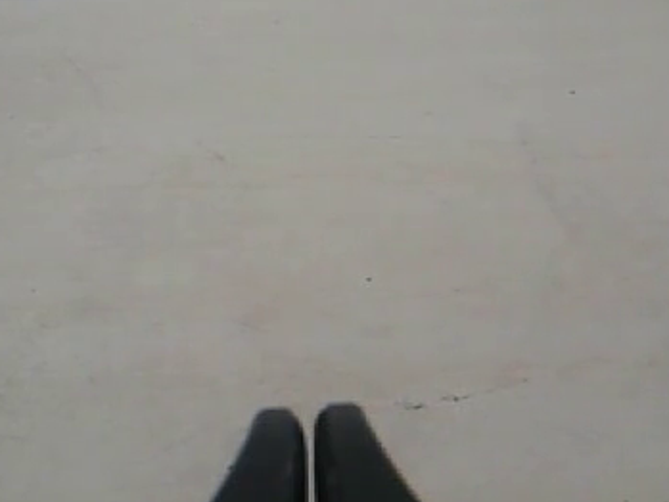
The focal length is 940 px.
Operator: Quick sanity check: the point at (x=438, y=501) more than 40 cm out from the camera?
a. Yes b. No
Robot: b.
